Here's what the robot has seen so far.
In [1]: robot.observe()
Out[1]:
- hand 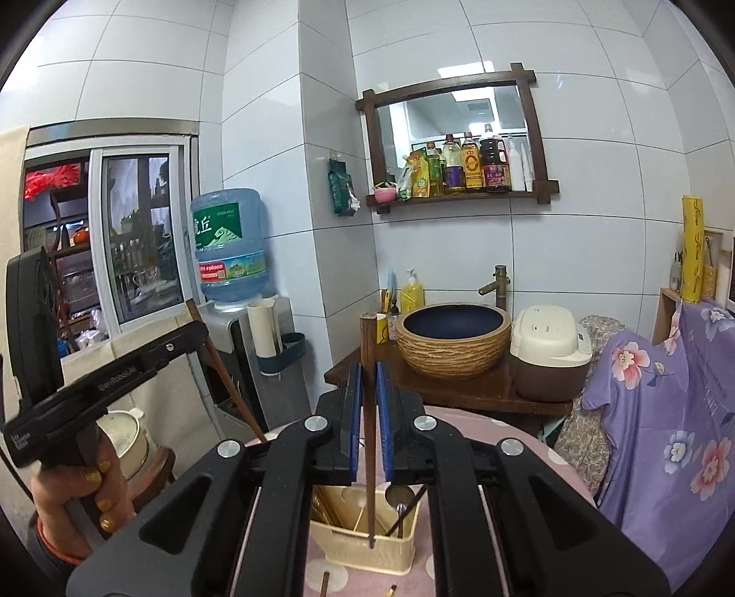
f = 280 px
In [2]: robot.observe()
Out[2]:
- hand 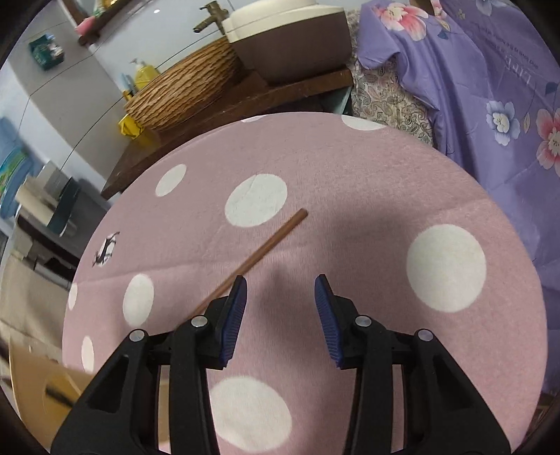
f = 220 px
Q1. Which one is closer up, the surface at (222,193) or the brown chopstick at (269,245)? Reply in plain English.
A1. Should be the brown chopstick at (269,245).

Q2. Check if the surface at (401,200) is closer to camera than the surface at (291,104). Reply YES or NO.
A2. YES

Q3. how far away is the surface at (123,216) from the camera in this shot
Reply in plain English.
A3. Roughly 0.334 m from the viewpoint.

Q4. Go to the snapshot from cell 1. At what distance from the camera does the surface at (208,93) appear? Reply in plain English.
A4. Somewhere near 0.893 m.

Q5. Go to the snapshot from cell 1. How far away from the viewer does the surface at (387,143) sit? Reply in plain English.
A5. Estimated at 1.089 m.

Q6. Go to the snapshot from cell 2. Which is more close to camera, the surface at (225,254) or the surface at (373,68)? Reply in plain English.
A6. It looks like the surface at (225,254) is nearer.

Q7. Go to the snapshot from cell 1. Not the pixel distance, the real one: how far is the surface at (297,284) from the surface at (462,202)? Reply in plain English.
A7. Estimated: 0.694 m.

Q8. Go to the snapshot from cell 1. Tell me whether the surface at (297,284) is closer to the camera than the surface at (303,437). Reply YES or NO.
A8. NO

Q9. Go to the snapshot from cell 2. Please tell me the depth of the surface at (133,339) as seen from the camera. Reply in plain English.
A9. Its depth is about 0.058 m.

